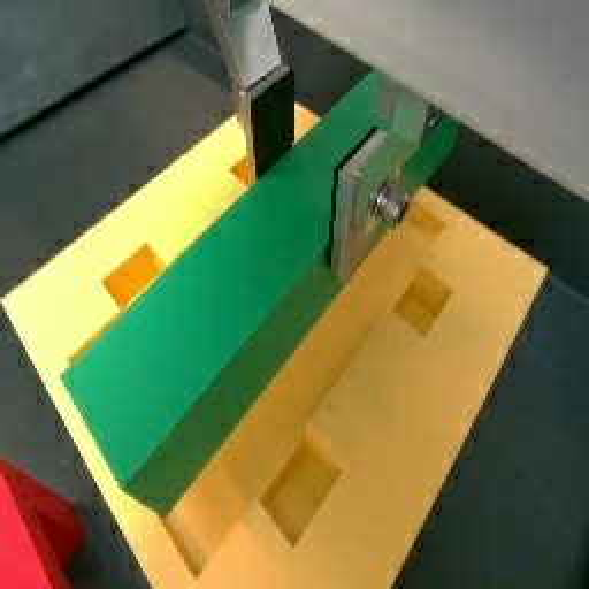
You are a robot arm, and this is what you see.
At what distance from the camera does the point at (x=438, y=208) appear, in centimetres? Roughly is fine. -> I'd estimate 23 cm.
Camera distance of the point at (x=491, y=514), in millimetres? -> About 198 mm from the camera.
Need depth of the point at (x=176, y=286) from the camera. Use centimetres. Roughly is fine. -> About 12 cm.
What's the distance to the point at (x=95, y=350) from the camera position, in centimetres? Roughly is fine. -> Roughly 11 cm from the viewpoint.
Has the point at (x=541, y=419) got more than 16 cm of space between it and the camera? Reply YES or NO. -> YES
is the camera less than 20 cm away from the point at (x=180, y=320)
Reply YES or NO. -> YES
